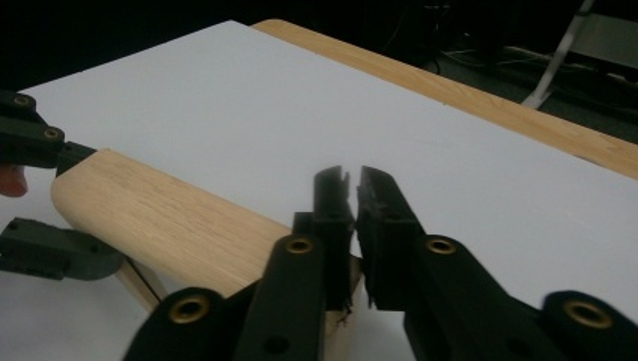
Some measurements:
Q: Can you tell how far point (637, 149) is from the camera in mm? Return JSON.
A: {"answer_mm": 351}
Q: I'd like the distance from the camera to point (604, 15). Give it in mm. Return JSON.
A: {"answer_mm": 1207}
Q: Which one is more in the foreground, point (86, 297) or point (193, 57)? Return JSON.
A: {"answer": "point (86, 297)"}
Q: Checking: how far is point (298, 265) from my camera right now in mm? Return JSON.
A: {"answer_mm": 64}
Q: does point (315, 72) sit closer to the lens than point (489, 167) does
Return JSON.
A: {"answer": false}
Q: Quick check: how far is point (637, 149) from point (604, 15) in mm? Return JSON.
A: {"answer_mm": 1256}
